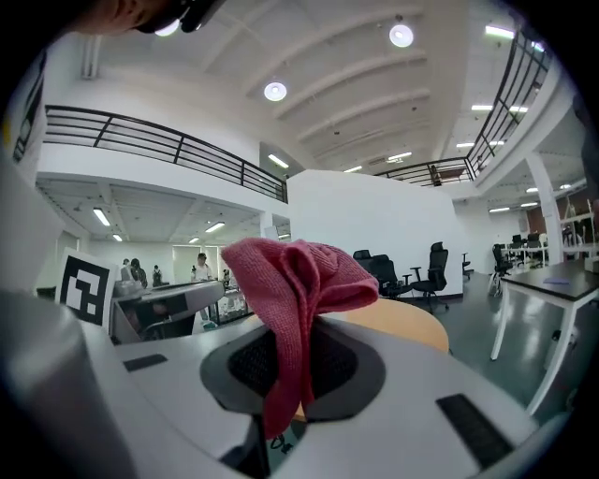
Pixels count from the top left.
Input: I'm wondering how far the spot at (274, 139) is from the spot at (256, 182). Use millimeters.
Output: Approx. 2017 millimeters
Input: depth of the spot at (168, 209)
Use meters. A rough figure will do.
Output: Approx. 2.78 meters
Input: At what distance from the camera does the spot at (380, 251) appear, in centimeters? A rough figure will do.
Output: Approx. 280 centimeters
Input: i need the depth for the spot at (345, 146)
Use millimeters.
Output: Approx. 5663 millimeters
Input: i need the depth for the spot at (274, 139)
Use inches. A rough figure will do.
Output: Approx. 166 inches
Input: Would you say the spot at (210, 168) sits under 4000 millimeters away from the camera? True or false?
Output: True
